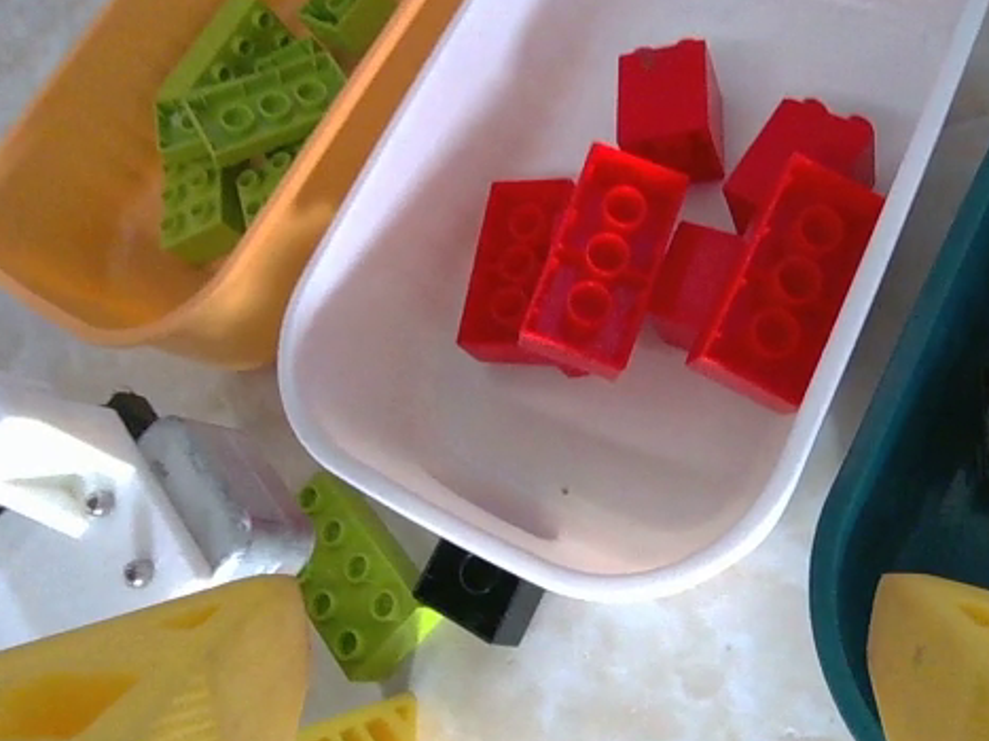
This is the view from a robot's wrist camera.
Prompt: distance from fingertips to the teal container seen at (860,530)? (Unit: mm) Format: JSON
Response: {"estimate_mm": 120}

